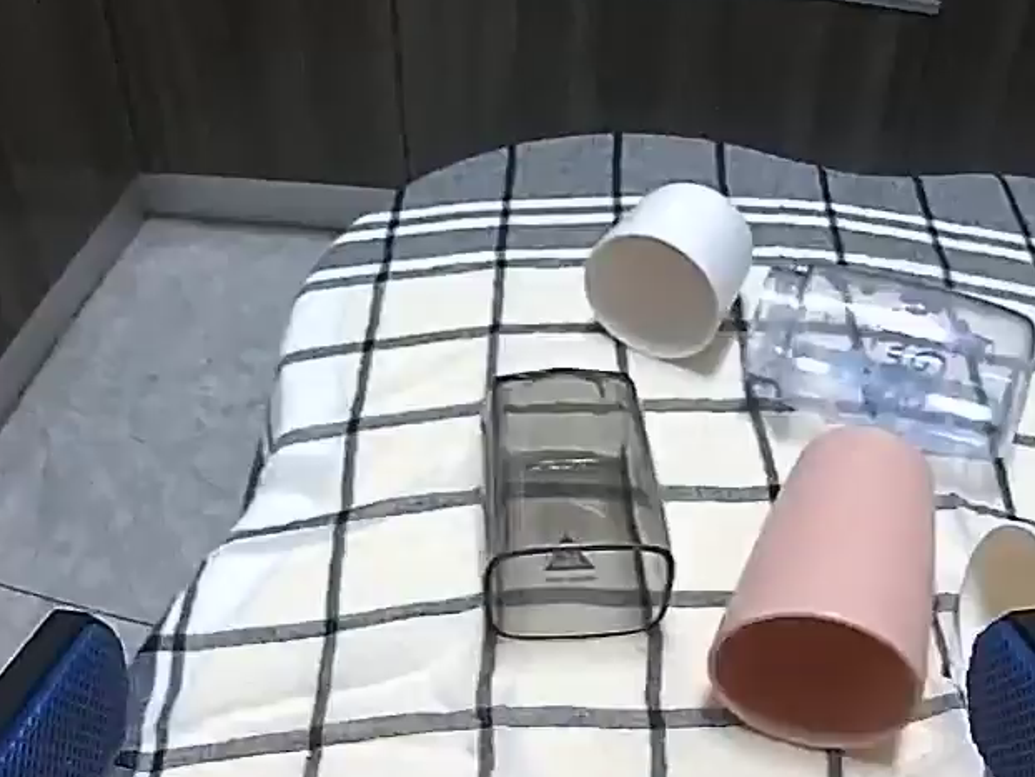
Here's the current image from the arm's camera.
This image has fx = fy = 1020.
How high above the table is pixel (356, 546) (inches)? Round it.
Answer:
0 inches
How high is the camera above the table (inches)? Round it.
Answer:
13 inches
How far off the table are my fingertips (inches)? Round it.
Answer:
9 inches
